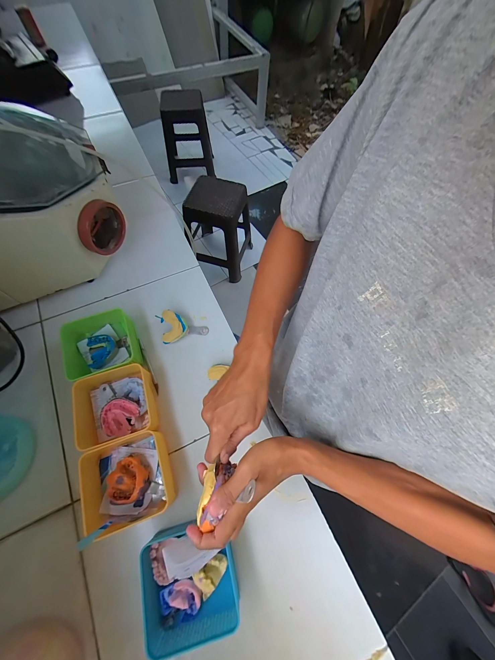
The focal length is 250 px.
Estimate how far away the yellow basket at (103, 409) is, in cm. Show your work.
Edge pixels: (73, 417), (156, 393)
Physical span: about 17.0 cm
Span in the image = sqrt((156 - 73)^2 + (417 - 393)^2) = 86 px
Distance = focal length * physical span / span in the image = 250 * 17.0 / 86 = 49.4 cm
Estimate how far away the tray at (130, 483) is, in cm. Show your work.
Edge pixels: (128, 455), (128, 504)
Physical span: about 8.7 cm
Span in the image = 504 - 455 = 49 px
Distance = focal length * physical span / span in the image = 250 * 8.7 / 49 = 44.4 cm
